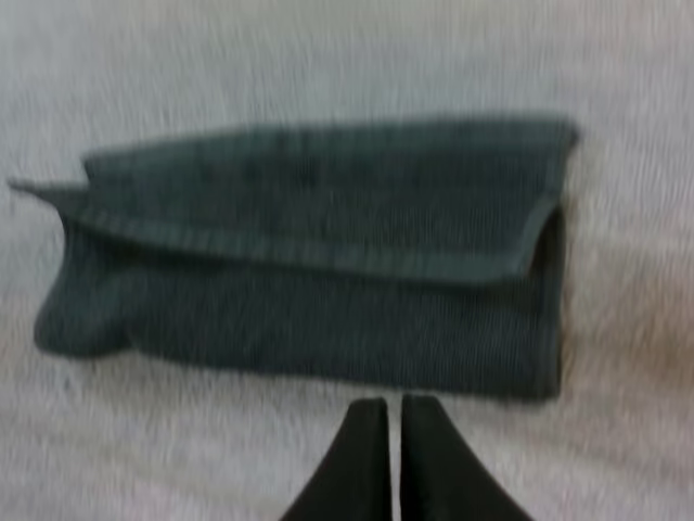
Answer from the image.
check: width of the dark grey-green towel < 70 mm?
No.
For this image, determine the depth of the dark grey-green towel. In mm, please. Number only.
316
